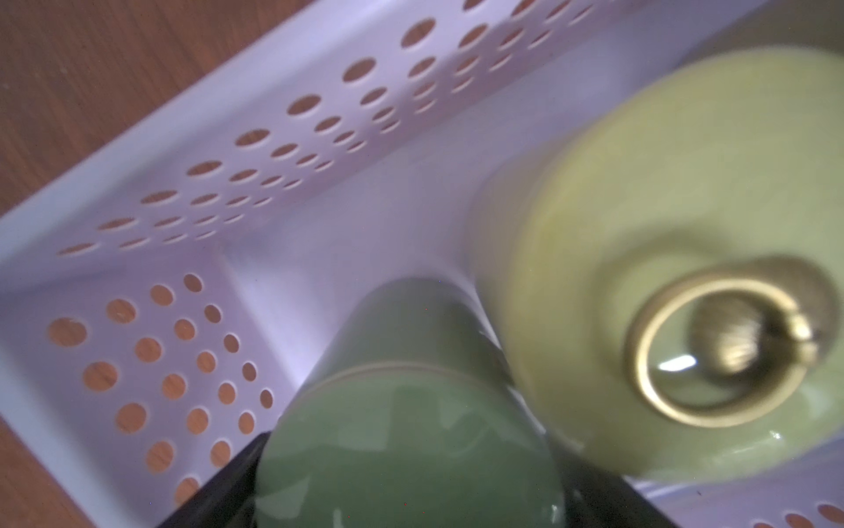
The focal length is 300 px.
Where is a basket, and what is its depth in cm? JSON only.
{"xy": [191, 261], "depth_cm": 13.8}
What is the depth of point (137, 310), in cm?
11.0
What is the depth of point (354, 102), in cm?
8.7
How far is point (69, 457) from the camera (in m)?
0.08
